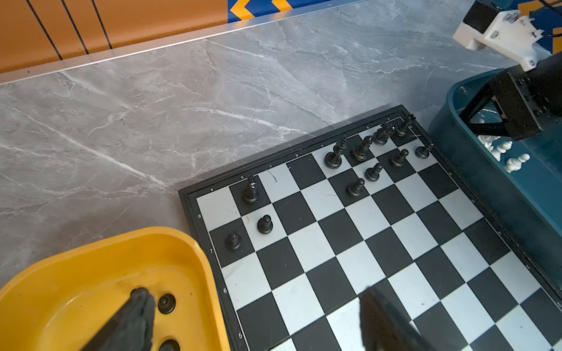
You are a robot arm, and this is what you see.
the point at [458, 324] camera range	11.4 inches
nearer of the point at [381, 102] and the point at [135, 270]	the point at [135, 270]
the point at [434, 143] vs the point at [135, 234] nearer camera	the point at [135, 234]
camera range to the point at [348, 78]	17.3 inches
lens-to-point at [343, 160] distance	13.7 inches
measured distance the point at [135, 234] to the point at [434, 143]	14.3 inches
